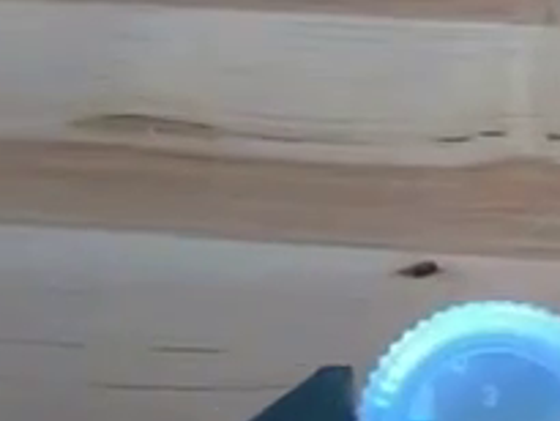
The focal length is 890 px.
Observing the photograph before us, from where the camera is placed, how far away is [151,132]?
17.5 centimetres

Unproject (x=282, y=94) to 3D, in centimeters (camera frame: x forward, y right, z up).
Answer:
(17.1, 0.1, 2.2)

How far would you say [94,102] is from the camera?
17.8 centimetres

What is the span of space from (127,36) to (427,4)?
2.27 inches

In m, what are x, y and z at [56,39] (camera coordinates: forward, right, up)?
(0.182, -0.041, 0.032)

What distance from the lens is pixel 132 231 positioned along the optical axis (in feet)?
0.564

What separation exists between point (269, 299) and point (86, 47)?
0.198 feet

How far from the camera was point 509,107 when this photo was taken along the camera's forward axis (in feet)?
0.528

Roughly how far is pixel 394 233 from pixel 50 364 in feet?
0.219

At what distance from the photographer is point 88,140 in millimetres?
177

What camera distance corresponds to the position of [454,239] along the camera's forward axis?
159 mm

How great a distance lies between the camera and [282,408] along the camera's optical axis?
9.1 centimetres

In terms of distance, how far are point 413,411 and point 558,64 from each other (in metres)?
0.090

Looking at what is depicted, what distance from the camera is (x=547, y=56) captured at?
0.528 ft

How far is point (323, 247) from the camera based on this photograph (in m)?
0.164

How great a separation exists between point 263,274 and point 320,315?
0.013 m

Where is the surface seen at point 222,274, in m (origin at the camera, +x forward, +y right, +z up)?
(0.167, -0.010, -0.012)
